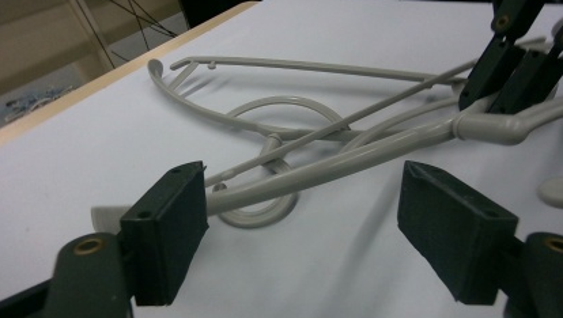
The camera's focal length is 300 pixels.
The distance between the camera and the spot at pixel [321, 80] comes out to 334 millimetres.
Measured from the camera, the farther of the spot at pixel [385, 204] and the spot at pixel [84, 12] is the spot at pixel [84, 12].
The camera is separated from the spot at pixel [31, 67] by 1235 millimetres.
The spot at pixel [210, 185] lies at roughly 238 millimetres from the camera.
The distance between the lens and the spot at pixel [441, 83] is 280 millimetres.
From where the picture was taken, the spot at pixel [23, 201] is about 256 millimetres away.
